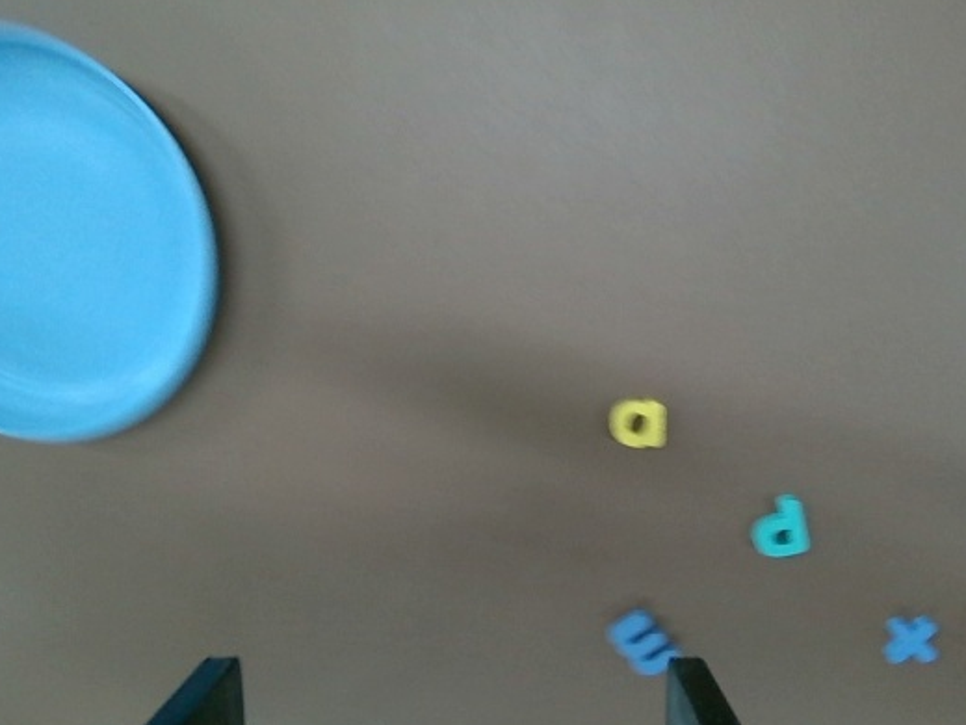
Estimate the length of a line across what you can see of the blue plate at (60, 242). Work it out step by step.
Physical size ≈ 19.2 cm
Edge pixels: (59, 41), (59, 441)
Size in the image = 441 - 41 = 400 px
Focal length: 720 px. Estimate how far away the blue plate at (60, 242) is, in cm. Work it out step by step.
Distance from the camera = focal length * physical size / size in the image = 720 * 19.2 / 400 = 34.6 cm
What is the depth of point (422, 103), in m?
0.345
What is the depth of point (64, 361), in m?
0.379
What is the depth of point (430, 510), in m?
0.396
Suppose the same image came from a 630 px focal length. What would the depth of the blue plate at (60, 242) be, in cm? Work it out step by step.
Distance from the camera = focal length * physical size / size in the image = 630 * 19.2 / 400 = 30.2 cm
